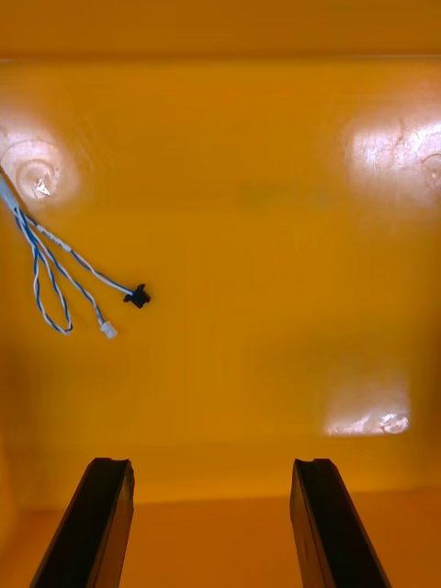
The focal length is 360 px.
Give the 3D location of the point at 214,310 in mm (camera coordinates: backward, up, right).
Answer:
(-209, -9, 1)

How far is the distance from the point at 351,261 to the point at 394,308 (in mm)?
41

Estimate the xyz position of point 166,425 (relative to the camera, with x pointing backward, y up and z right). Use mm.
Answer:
(-229, -84, -29)

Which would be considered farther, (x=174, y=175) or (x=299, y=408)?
(x=299, y=408)

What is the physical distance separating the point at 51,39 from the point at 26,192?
0.232 ft

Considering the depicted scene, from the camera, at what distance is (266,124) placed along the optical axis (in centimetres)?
18.3

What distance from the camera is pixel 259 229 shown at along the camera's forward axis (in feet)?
0.647

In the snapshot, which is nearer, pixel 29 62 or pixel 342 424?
pixel 29 62

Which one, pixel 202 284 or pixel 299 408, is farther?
pixel 299 408

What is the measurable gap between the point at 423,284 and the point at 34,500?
0.284m

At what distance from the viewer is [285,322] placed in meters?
0.213

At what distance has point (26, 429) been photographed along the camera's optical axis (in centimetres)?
22.5

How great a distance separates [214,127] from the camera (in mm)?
182

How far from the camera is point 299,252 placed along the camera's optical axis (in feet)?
0.662

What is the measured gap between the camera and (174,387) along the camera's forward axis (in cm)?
22.2

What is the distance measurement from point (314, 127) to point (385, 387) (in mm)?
162

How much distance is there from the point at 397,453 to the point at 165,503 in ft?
0.529

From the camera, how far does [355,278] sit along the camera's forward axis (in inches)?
8.18

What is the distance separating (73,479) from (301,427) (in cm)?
15.4

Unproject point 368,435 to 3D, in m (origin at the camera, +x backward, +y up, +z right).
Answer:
(-0.239, -0.094, 0.103)

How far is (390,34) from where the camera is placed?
16.3 cm
